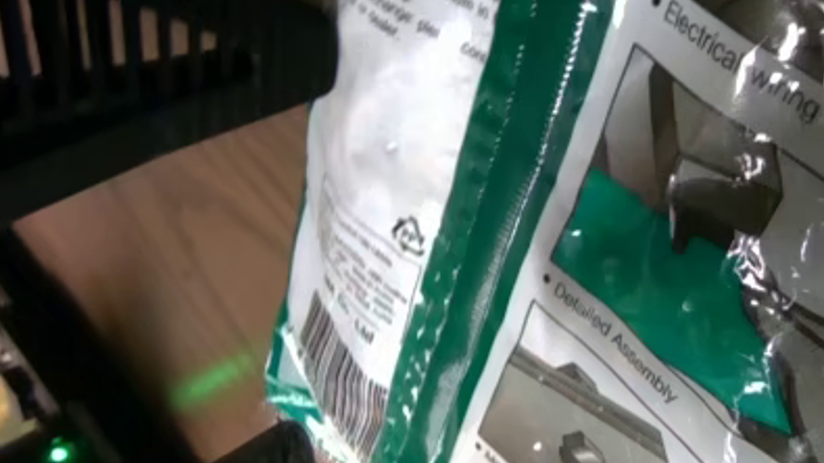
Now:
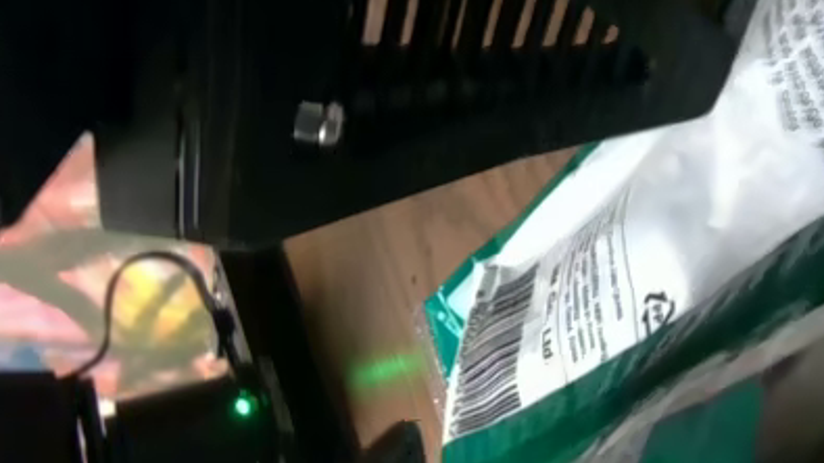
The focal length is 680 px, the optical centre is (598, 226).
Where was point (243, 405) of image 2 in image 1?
[59, 453]
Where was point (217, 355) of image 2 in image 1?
[23, 419]
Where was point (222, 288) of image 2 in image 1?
[9, 349]
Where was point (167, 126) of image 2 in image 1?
out of view
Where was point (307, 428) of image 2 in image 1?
[135, 451]
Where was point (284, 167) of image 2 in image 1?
out of view
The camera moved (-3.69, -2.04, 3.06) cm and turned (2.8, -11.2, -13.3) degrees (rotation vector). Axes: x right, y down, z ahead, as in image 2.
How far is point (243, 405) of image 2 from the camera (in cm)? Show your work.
Match in image 1: (59, 453)
Lens distortion: too large to triangulate
Depth ≈ 33.8 cm
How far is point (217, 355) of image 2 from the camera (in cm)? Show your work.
Match in image 1: (23, 419)
Lens distortion: too large to triangulate
Depth ≈ 37.5 cm
